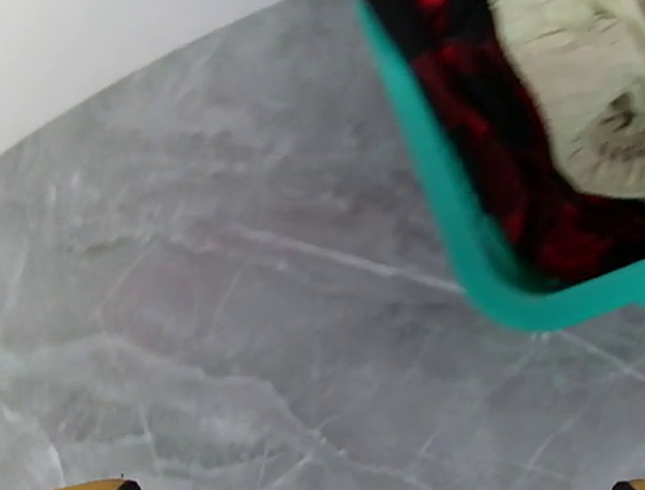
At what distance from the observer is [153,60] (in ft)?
1.569

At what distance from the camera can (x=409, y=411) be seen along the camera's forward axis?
11.44 inches

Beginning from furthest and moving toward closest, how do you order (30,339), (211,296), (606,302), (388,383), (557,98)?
1. (30,339)
2. (211,296)
3. (388,383)
4. (557,98)
5. (606,302)

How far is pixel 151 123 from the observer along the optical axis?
0.444 metres

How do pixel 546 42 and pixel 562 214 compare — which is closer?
pixel 546 42

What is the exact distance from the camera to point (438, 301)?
309 mm

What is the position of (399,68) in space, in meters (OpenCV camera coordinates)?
(0.035, -0.083, 0.247)

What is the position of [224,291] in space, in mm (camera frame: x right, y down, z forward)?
(-64, 30, 358)

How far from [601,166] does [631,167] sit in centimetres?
1.6

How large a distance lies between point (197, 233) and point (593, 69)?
0.278m

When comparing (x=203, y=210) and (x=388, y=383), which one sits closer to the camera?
(x=388, y=383)

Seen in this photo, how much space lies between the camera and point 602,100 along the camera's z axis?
207mm

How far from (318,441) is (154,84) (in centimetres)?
33.8

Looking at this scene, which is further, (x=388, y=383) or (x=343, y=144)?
(x=343, y=144)

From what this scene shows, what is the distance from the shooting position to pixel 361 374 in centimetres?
30.8

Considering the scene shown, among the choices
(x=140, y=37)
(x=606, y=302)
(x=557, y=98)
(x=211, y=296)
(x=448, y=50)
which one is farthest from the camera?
(x=140, y=37)

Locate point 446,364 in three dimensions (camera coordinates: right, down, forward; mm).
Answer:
(68, 66, 294)

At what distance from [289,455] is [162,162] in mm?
246

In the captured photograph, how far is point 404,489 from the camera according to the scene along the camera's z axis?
0.275 meters

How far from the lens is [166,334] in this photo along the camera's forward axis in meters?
0.362

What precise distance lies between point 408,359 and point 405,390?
0.018m

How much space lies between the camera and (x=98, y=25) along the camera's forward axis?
0.426 meters

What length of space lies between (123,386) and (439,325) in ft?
0.723
